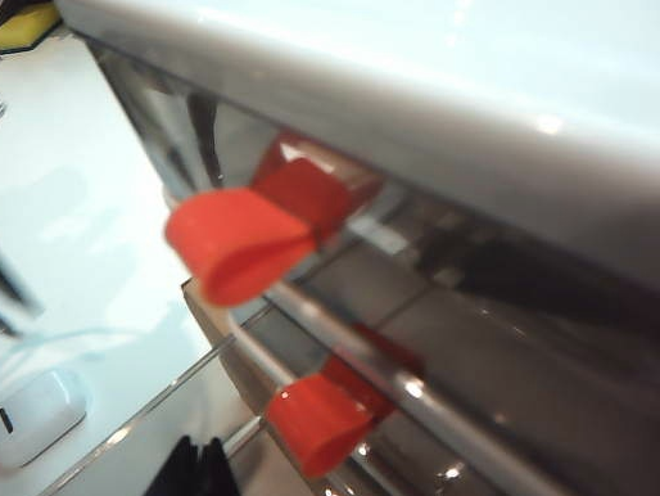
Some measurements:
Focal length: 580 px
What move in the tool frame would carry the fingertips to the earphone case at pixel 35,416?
5.2 inches left / 8.0 inches down / 7.3 inches forward

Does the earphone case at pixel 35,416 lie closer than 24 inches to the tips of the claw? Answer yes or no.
yes

